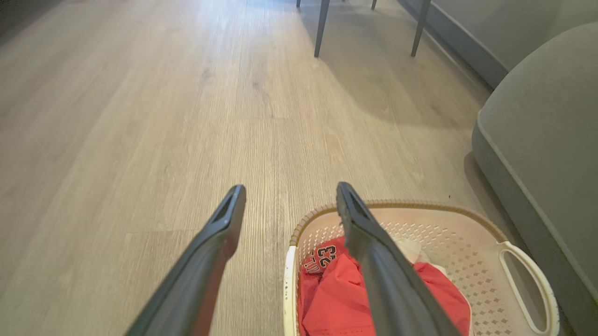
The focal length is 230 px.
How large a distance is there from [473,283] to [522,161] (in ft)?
0.780

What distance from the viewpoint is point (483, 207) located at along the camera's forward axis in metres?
0.494

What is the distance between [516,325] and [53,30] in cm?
166.2

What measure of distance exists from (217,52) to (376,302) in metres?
0.936

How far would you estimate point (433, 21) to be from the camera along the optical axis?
959mm

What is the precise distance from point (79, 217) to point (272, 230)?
399 millimetres

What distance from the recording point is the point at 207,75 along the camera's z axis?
2.452 feet

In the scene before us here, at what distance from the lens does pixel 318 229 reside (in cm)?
34.4

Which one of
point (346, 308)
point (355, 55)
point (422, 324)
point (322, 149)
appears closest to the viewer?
point (422, 324)

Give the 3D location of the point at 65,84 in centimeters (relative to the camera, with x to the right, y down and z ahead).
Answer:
(-75.4, -24.4, 70.2)

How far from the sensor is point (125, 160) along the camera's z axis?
0.539m

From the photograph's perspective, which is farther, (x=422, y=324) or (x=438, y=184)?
(x=438, y=184)

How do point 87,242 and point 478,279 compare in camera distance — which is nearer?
point 478,279

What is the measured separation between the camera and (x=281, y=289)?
1.253 ft

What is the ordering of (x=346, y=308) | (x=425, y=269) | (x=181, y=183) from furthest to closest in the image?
1. (x=181, y=183)
2. (x=425, y=269)
3. (x=346, y=308)

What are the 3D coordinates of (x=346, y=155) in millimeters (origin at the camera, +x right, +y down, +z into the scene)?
(122, -10, 572)

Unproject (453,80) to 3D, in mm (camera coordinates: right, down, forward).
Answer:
(552, -278, 792)

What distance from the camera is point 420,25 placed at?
2.661 feet

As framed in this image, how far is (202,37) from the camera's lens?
897 mm

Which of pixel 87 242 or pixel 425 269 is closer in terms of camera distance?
pixel 425 269

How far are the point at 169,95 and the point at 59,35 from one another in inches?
28.41

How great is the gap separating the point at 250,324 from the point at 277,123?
17.87 inches

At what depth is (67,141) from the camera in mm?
569
